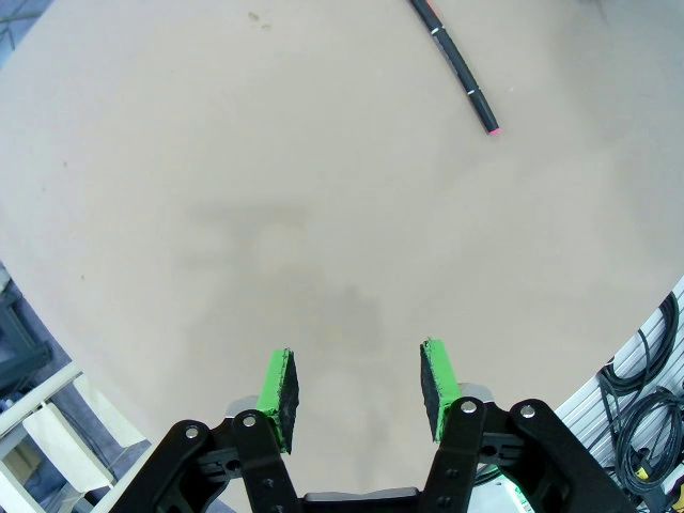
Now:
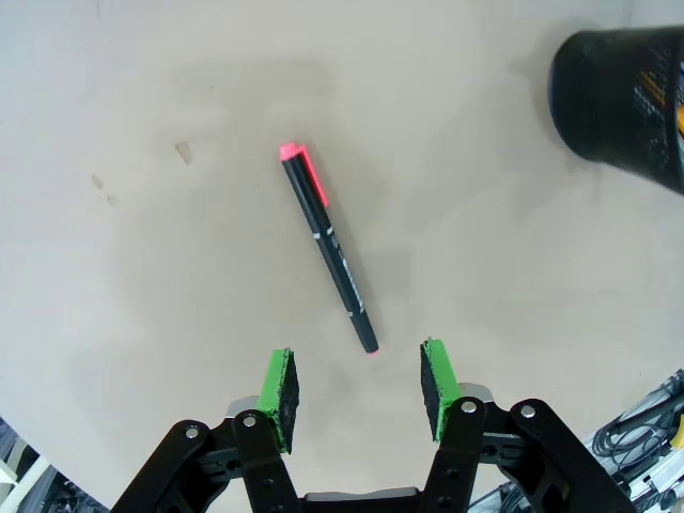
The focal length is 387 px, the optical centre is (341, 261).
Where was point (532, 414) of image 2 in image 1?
on the gripper
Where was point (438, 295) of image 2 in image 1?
[529, 84]
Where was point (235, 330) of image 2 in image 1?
[377, 125]
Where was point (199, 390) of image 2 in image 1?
[339, 207]
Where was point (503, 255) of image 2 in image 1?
[562, 56]
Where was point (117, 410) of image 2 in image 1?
[235, 268]
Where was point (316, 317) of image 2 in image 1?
[444, 105]
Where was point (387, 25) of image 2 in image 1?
out of view
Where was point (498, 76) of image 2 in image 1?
out of view
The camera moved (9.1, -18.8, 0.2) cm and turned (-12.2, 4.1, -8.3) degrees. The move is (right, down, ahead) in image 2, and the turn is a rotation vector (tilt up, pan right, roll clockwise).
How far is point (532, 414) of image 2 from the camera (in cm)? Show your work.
Same point in image 1: it moves with the camera, so can't triangulate
Depth ≈ 9.4 cm
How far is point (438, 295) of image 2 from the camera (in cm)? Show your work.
Same point in image 1: (529, 84)
Lens distortion: too large to triangulate
Depth ≈ 22.9 cm
